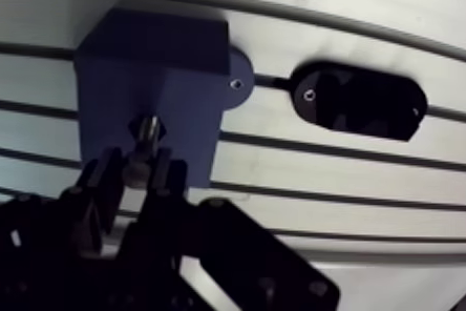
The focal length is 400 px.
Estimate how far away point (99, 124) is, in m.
0.206
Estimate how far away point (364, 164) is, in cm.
30.7
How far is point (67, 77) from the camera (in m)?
0.270
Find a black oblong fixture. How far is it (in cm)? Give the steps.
Position in the image: (356, 100)
Edges: (351, 131), (363, 68)
Apparent span = sqrt((363 - 351)**2 + (131 - 68)**2) = 64 px
Physical span ~ 4.3 cm
Depth = focal length * physical span / apparent span = 400 * 4.3 / 64 = 26.9 cm
